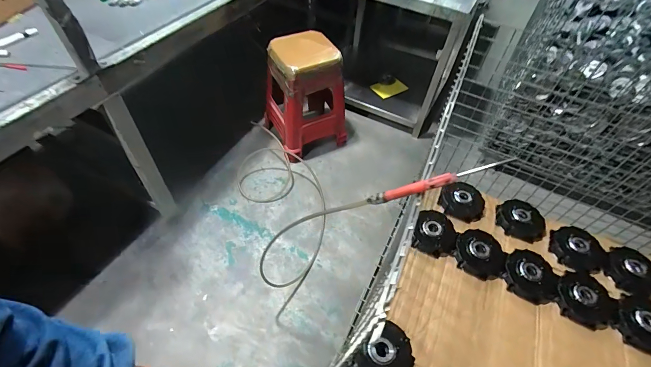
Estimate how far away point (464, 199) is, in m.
1.361
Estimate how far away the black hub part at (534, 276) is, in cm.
118.5
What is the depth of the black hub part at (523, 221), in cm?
134.4
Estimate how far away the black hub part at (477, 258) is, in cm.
123.2
